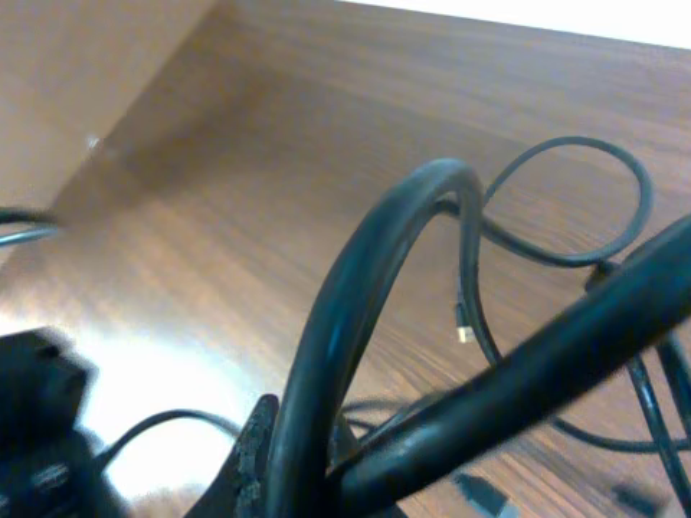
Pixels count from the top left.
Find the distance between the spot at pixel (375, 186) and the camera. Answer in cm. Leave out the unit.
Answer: 55.5
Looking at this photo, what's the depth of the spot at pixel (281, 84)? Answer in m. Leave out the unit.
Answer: 0.715
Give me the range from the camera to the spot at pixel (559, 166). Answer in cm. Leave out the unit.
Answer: 47.3
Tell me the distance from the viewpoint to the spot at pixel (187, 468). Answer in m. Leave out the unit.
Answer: 0.496
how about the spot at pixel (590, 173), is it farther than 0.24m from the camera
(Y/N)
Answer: Y
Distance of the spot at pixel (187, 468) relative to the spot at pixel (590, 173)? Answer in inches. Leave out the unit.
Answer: 20.0
